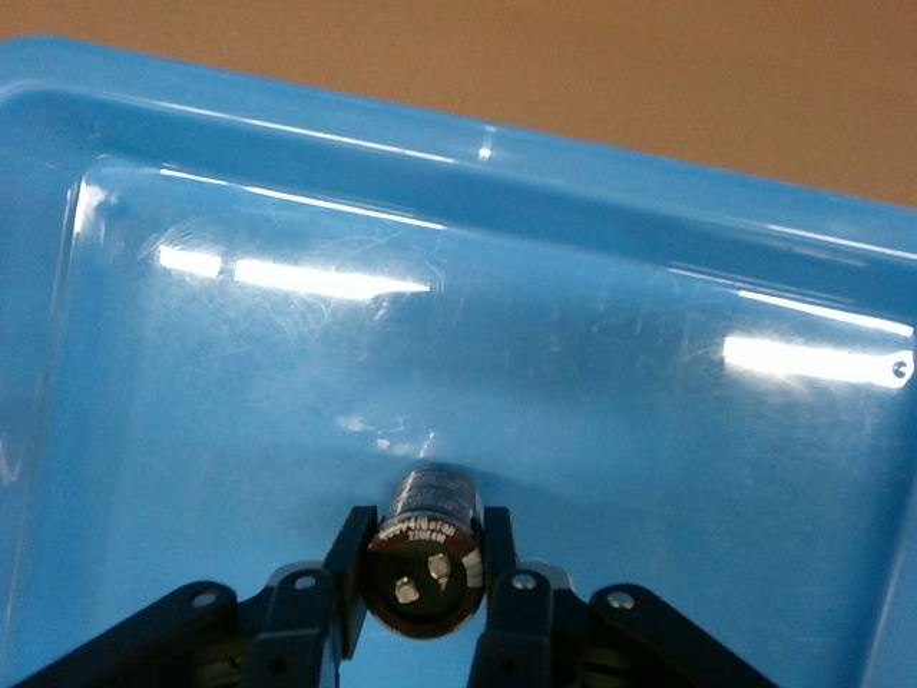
true width of the capacitor (mm)	28
camera-to-capacitor distance (mm)	133
